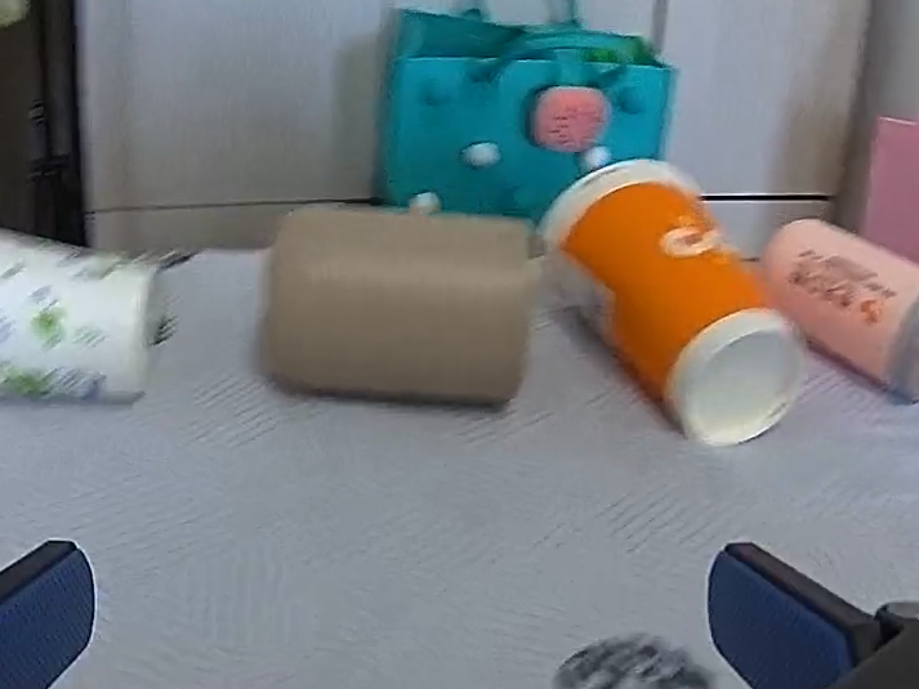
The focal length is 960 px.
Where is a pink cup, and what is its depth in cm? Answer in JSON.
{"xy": [870, 302], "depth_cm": 41.6}
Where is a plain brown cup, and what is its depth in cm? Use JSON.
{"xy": [400, 321], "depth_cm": 36.3}
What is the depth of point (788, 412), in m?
0.40
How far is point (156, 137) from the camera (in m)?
1.04
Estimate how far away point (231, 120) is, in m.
1.05
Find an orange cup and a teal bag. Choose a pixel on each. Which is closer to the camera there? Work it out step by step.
Orange cup: at (677, 318), depth ≈ 37.4 cm
Teal bag: at (522, 119), depth ≈ 91.1 cm
Compare the depths: 37.4 < 91.1
Answer: orange cup
